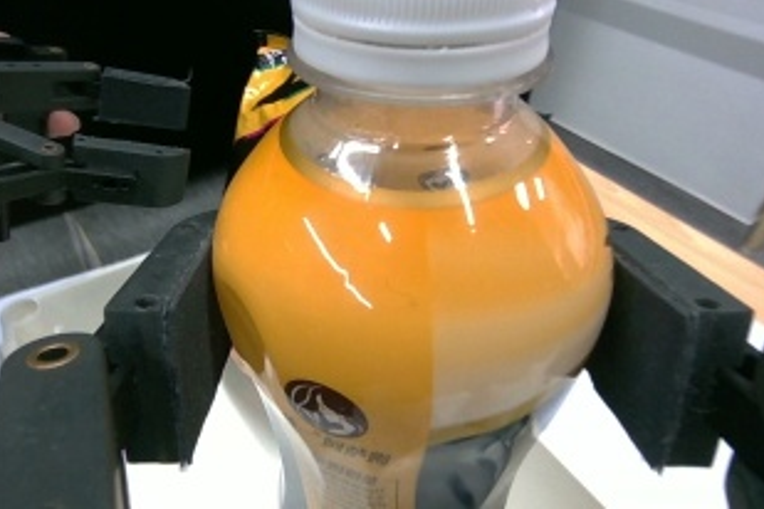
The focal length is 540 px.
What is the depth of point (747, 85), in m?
1.222
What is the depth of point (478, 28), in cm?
5.6
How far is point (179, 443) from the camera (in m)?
0.075
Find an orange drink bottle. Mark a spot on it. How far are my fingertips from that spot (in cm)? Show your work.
Where the fingertips would meet: at (392, 243), depth: about 11.2 cm
Orange drink bottle: at (409, 287), depth: about 6.3 cm
Forward = object depth - fingertip depth = 6.3 - 11.2 = -4.9 cm
Right of the fingertips: about -0.2 cm
Down from the fingertips: about 0.2 cm
Straight-line distance = sqrt(forward^2 + right^2 + down^2) = sqrt((-4.9)^2 + (-0.2)^2 + 0.2^2) = 4.9 cm
